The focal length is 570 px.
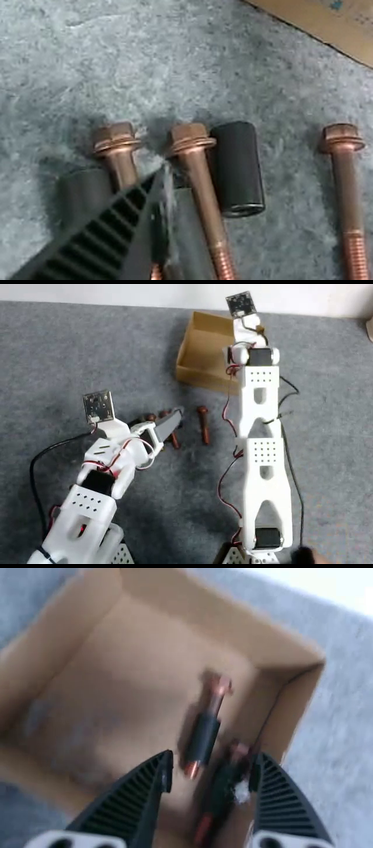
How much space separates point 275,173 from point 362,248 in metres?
0.044

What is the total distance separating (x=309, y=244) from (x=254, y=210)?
3.1 centimetres

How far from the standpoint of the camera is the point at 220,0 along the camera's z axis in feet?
0.831

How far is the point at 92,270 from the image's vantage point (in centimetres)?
10.3

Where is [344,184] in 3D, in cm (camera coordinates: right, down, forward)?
(6.4, 1.8, 23.1)

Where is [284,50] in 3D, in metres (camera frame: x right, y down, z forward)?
(0.045, -0.041, 0.257)

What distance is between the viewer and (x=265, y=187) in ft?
0.740

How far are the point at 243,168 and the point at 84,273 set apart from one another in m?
0.115

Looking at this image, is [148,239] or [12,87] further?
[12,87]

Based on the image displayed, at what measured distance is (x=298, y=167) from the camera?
0.235 meters

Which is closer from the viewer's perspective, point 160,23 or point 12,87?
point 12,87

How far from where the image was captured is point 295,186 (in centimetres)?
23.1

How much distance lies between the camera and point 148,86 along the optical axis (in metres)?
0.222

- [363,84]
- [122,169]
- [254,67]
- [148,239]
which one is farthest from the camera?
[363,84]

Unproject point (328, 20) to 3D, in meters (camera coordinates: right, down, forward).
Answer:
(0.064, -0.054, 0.252)

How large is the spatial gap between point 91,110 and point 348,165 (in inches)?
4.18

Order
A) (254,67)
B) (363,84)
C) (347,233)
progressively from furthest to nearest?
(363,84) > (254,67) > (347,233)

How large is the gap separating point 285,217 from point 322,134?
45 millimetres

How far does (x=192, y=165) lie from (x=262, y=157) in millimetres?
38

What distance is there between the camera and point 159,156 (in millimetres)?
213

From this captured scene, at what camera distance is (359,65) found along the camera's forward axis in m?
0.272

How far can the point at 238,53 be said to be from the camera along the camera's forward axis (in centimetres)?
24.6

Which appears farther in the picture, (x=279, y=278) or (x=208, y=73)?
(x=208, y=73)
